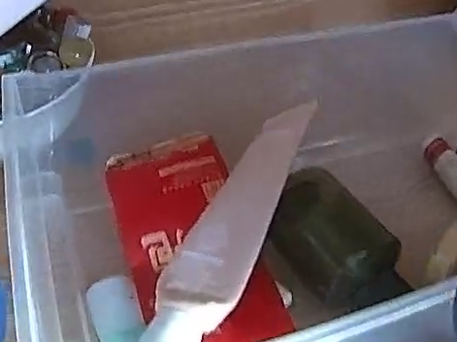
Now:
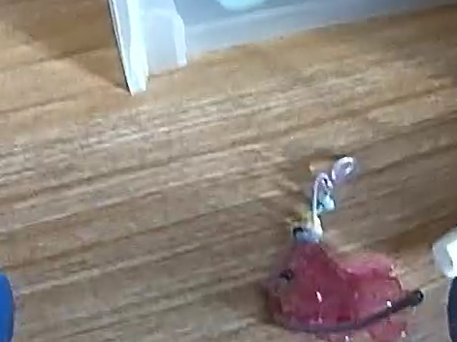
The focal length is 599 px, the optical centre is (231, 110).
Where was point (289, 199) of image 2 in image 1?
out of view
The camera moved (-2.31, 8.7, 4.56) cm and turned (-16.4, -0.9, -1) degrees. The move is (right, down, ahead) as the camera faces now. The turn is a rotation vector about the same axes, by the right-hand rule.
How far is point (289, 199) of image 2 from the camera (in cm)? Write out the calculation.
In image 1: out of view, so can't triangulate
Estimated depth ≈ 14.5 cm
